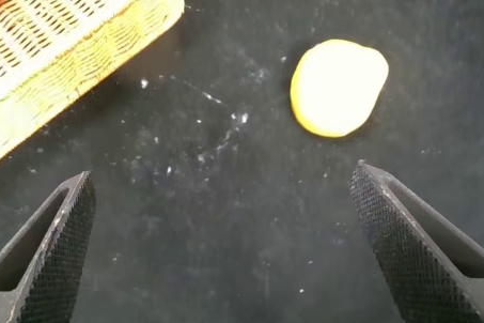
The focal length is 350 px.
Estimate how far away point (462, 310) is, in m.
0.072
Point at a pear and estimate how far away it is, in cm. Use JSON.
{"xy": [338, 88], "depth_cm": 25.8}
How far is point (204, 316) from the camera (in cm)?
26.3
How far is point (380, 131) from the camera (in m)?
0.303
